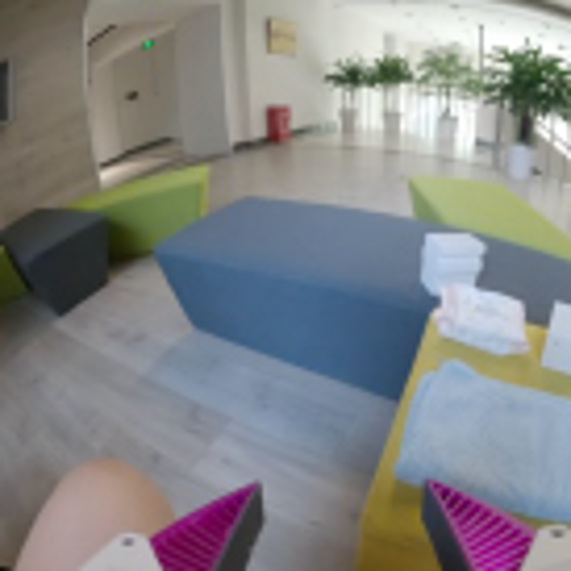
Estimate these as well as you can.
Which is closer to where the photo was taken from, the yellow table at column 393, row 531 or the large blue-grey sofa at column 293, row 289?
The yellow table is nearer.
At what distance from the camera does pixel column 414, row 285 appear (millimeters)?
Approximately 737mm.
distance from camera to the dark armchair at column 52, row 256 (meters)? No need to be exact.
Looks like 1.41m.
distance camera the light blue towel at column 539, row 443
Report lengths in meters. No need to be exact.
I'd say 0.31m.
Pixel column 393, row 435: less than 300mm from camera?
No.
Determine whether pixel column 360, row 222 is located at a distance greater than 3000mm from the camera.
No.
